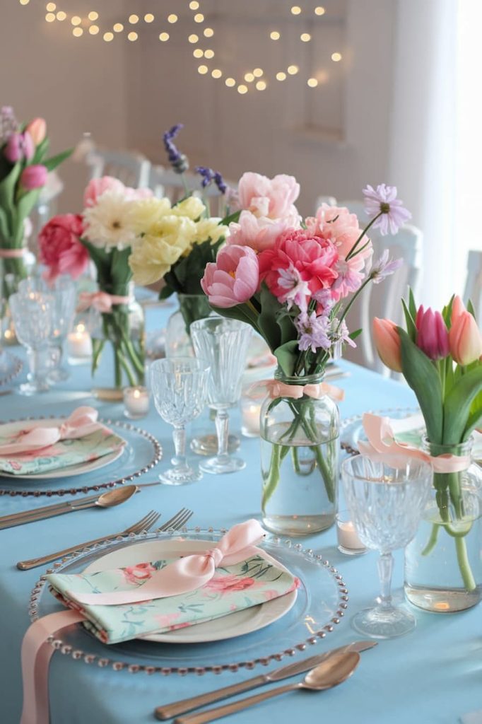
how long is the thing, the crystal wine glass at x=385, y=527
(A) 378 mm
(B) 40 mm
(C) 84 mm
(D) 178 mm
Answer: D
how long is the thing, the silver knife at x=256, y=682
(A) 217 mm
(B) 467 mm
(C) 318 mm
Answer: A
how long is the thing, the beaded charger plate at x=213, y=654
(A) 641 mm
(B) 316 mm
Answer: B
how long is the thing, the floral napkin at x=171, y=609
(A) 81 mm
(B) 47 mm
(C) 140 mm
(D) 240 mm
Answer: D
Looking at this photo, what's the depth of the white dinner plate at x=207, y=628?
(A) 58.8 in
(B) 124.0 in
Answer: A
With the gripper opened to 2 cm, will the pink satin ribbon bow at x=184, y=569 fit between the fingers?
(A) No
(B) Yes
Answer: A
